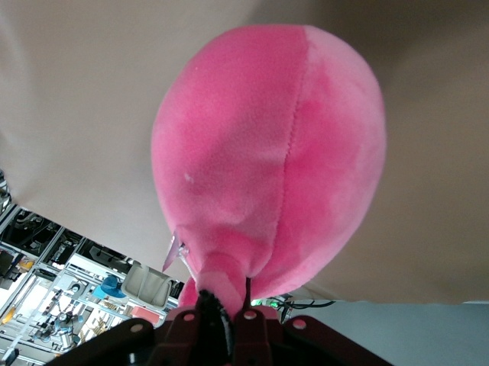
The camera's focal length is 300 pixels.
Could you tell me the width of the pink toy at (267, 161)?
13.7 centimetres wide.
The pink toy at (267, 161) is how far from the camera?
Estimated at 15.5 centimetres.
